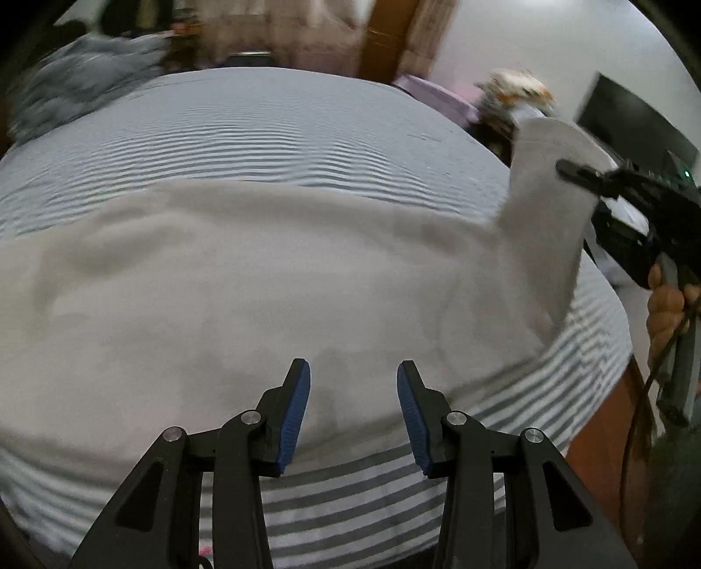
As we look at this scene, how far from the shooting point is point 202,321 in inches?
6.18

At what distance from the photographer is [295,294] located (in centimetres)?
18.9

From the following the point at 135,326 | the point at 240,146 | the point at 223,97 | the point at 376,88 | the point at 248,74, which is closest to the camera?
the point at 135,326

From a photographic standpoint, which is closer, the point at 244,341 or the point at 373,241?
the point at 244,341

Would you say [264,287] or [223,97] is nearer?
[264,287]

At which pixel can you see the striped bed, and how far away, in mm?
[263, 127], 358 mm

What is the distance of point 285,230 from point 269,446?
0.184 meters

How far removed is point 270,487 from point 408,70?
12.670ft

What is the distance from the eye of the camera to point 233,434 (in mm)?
67

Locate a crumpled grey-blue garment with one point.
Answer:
(83, 83)

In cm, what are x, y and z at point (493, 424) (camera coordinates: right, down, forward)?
(11.5, 10.4, 17.6)

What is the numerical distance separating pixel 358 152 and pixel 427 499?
418mm

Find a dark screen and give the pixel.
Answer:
(635,118)

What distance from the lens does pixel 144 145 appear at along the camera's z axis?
0.870 feet

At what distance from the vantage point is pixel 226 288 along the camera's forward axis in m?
0.176

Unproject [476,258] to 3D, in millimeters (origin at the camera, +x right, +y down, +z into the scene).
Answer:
(134, -38, 263)

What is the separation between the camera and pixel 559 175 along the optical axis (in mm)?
165

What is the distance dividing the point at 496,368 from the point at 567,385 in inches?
4.82

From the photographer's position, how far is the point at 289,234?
0.717 ft

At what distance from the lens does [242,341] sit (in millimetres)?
158

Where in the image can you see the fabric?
(543, 210)
